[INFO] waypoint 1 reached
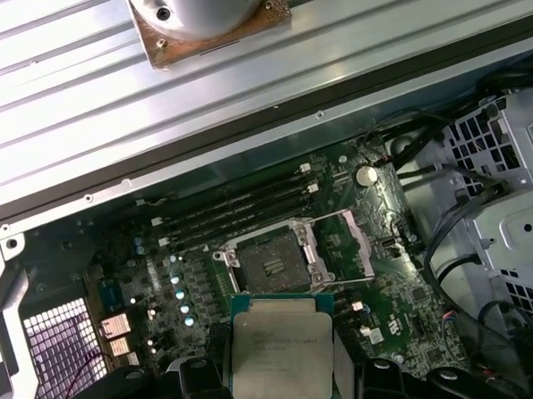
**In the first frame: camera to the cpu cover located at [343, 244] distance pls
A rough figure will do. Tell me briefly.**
It's 341 mm away.

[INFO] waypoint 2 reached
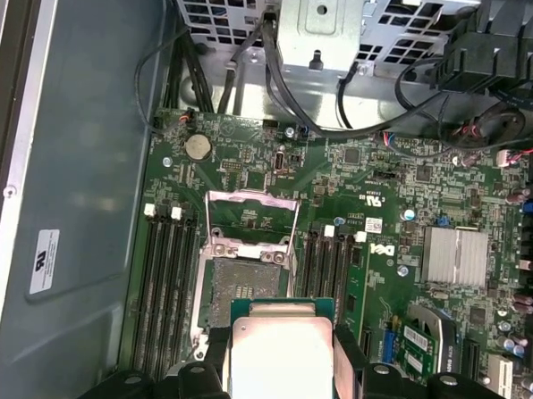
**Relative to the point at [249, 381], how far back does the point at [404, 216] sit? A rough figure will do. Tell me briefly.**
Something like 132 mm.

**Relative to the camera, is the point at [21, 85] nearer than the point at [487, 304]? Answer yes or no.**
yes

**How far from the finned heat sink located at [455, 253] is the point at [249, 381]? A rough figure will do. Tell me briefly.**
I'd say 198 mm.

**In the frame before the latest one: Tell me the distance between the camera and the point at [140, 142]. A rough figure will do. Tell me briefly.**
The camera is 364 mm from the point at [140, 142].

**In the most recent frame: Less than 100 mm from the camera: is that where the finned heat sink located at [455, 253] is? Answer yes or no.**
no

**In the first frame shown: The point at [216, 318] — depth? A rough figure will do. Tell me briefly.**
Somewhere near 331 mm.

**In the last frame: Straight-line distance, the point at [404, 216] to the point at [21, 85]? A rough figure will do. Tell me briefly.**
Close to 252 mm.

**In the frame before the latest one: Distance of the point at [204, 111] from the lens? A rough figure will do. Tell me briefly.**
About 366 mm from the camera.

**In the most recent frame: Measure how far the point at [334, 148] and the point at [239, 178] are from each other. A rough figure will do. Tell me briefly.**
Looks like 79 mm.

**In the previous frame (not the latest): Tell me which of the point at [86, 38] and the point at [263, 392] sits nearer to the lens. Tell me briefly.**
It looks like the point at [263, 392] is nearer.

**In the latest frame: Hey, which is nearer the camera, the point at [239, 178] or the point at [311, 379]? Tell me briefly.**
The point at [311, 379], I think.

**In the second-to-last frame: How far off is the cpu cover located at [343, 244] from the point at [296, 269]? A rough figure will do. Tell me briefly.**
Close to 51 mm.

